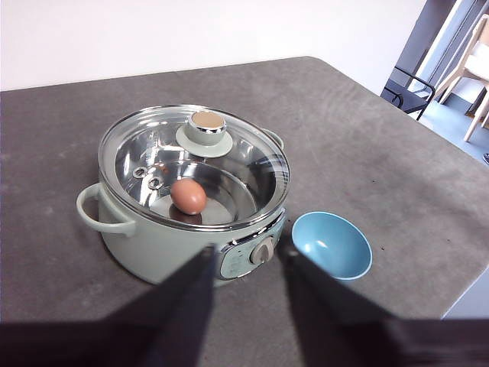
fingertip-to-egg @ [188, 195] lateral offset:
8.4 centimetres left
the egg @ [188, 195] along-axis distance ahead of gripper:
31.9 centimetres
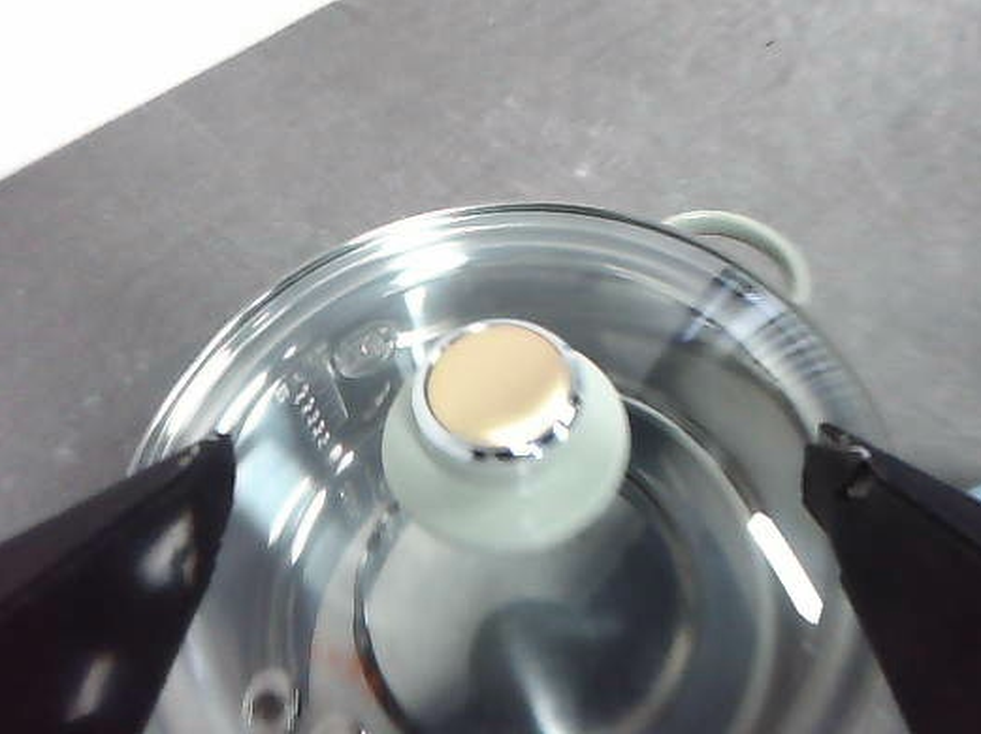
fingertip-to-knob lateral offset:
0.5 centimetres left
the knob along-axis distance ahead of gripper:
8.0 centimetres
